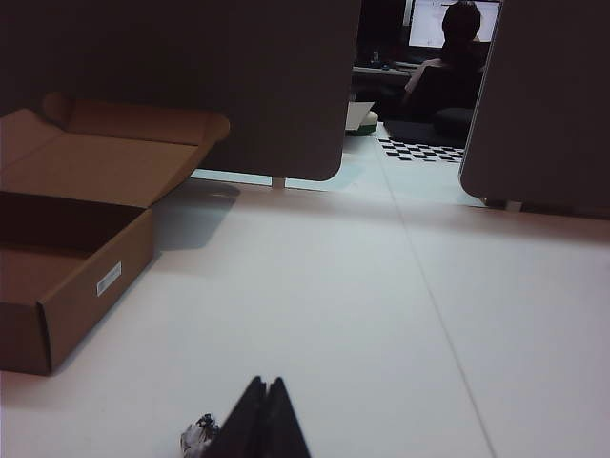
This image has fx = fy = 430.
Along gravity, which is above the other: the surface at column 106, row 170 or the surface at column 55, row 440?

the surface at column 106, row 170

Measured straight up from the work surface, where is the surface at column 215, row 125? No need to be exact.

about 11 centimeters

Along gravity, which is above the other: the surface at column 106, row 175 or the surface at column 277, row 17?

the surface at column 277, row 17

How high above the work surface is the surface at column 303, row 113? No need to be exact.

about 13 centimeters

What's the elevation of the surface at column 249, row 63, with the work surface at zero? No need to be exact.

about 20 centimeters

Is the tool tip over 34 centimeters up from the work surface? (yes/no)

no

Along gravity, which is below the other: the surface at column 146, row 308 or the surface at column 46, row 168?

the surface at column 146, row 308

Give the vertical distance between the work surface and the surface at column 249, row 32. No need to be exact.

about 24 centimeters

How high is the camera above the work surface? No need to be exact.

about 25 centimeters

